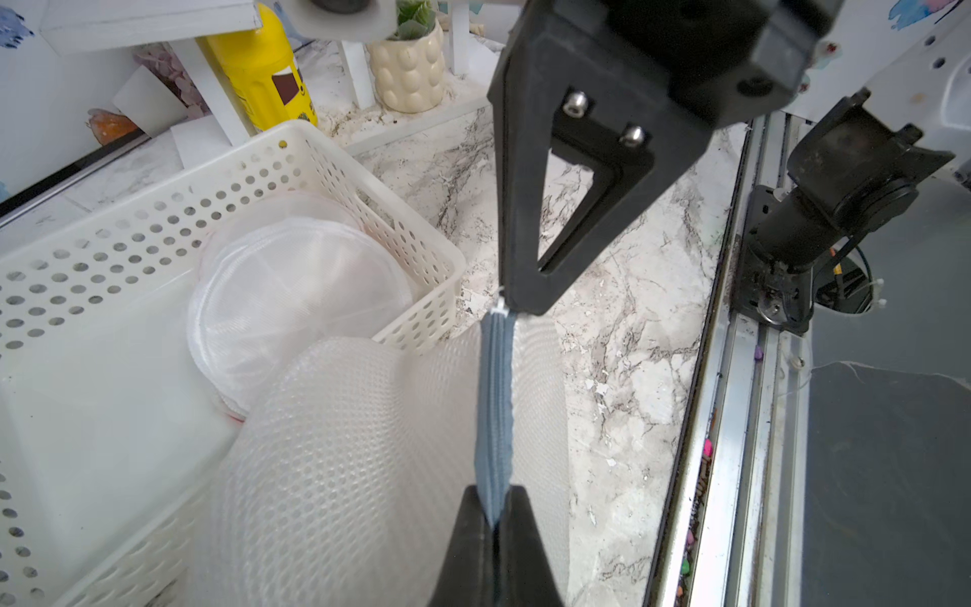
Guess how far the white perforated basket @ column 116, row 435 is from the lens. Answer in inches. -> 10 in
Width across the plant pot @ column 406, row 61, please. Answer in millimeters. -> 92 mm
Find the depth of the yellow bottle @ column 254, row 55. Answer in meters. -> 0.34 m
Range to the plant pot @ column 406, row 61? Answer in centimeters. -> 42 cm
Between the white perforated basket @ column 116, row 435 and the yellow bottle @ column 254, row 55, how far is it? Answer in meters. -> 0.34 m
